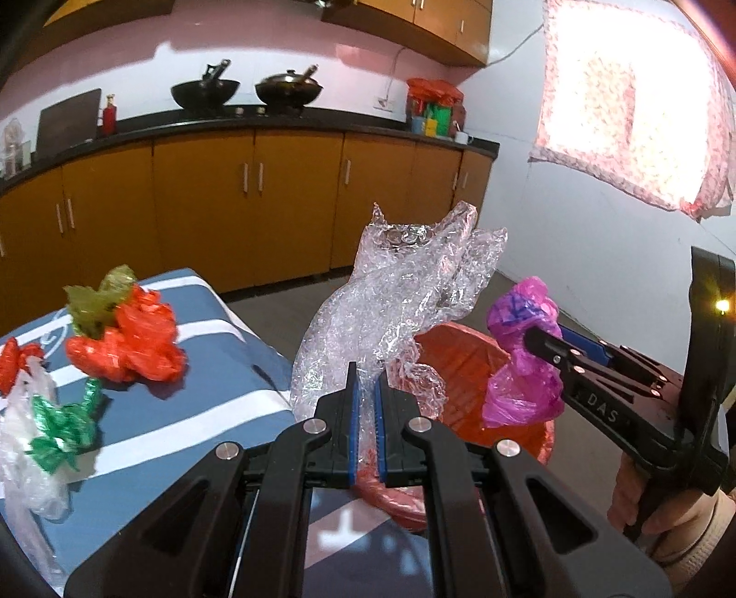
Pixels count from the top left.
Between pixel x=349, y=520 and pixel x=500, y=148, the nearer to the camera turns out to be pixel x=349, y=520.
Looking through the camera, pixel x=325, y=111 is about 4.6 feet away.
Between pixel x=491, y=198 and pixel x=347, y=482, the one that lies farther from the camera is pixel x=491, y=198.
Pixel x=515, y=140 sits 4.7 feet from the camera.
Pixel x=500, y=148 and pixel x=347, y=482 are 6.7 feet apart.
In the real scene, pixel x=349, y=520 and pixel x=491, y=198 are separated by 6.5 feet, point to point.
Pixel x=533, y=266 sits 5.2 feet from the camera.
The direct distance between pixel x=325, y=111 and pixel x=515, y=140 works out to 4.0 feet.
